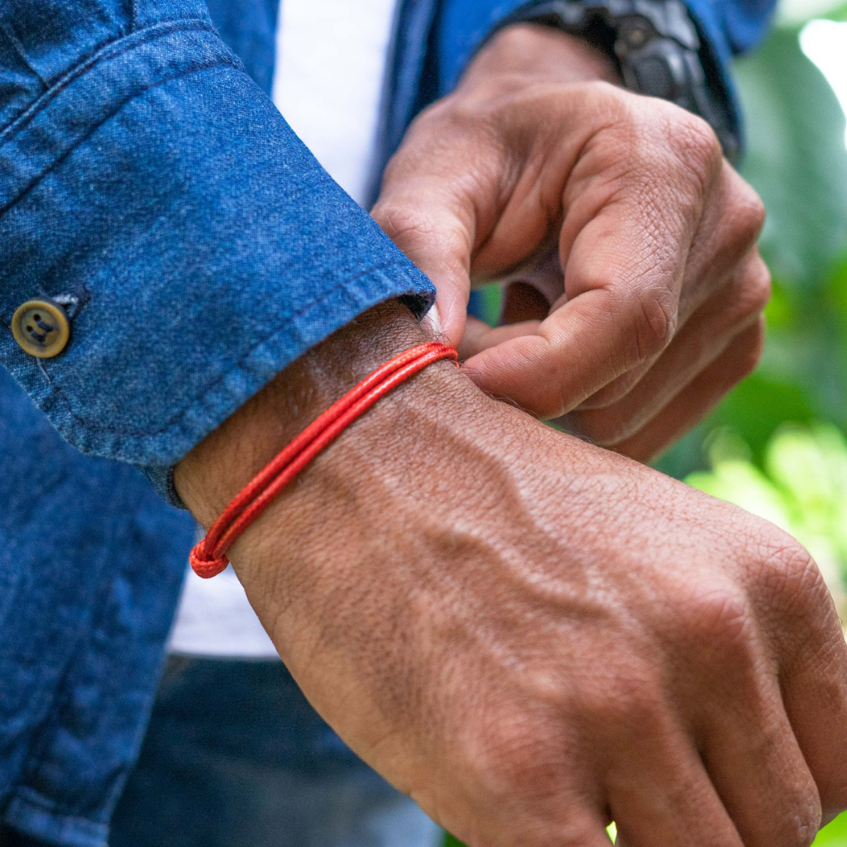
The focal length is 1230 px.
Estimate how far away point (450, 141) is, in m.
0.34
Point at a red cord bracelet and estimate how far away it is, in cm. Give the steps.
Location: (306, 453)
Endpoints: (191, 562), (433, 342)
Span in the image = √((433 − 191)² + (562 − 342)²) = 327 px
Actual span ≈ 6.6 cm
Depth = focal length × actual span / span in the image = 1230 × 6.6 / 327 = 24.8 cm
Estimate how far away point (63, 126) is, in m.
0.24
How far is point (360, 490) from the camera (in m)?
0.25
